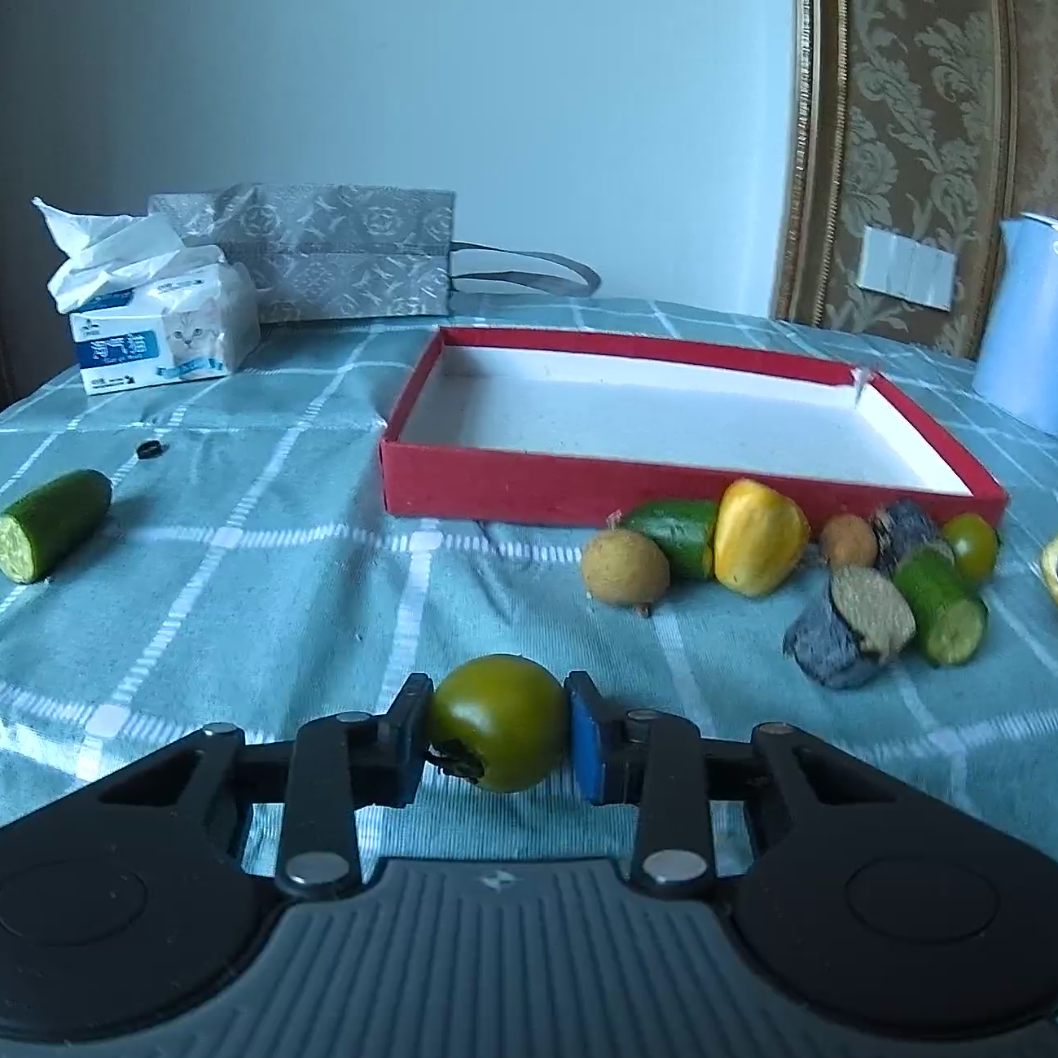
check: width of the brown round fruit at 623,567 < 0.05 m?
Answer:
yes
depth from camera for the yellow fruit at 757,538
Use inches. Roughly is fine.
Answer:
8
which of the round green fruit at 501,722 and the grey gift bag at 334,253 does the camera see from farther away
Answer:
grey gift bag
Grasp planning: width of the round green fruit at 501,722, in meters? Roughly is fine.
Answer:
0.03
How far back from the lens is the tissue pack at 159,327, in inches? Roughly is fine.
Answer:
14
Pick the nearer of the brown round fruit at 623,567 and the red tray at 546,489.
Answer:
brown round fruit
